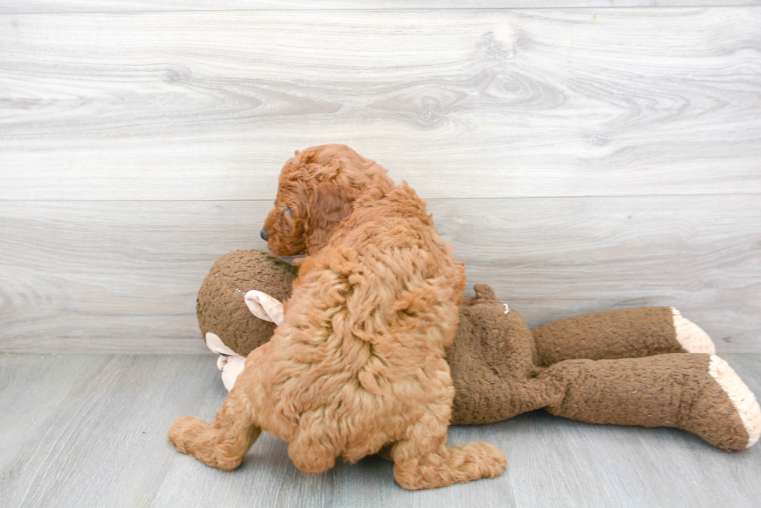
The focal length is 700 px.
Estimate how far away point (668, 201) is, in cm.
92.8
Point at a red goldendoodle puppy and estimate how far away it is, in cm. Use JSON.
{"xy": [351, 333], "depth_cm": 67.9}
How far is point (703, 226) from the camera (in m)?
0.94
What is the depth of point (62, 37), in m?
0.89
